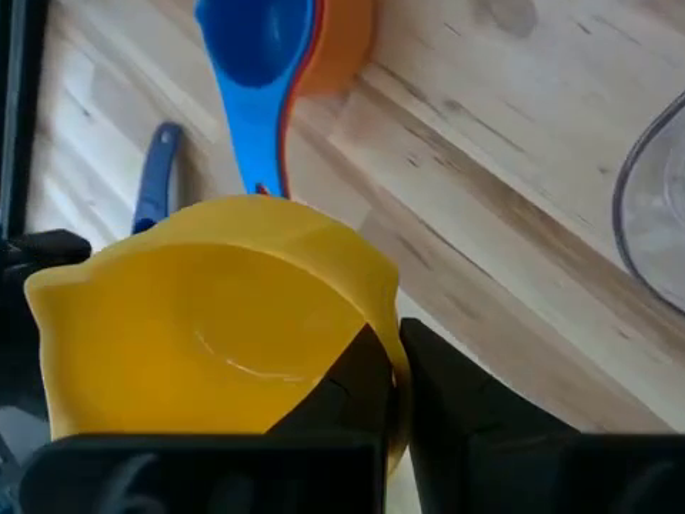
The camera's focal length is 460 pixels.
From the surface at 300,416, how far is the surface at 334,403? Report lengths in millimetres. 6mm
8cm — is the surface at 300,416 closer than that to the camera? yes
